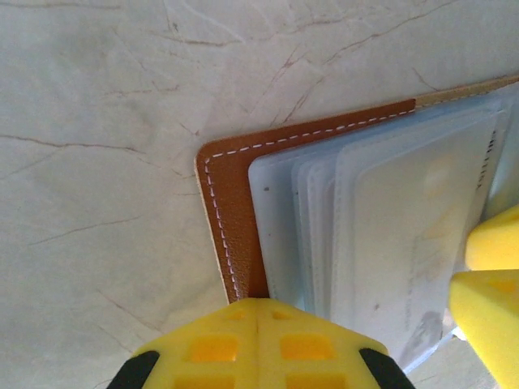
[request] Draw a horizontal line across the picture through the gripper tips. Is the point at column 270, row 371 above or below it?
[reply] Below.
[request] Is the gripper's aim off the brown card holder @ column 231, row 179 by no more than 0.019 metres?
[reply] No.
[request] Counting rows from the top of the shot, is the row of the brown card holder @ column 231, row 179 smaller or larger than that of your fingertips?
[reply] Smaller.
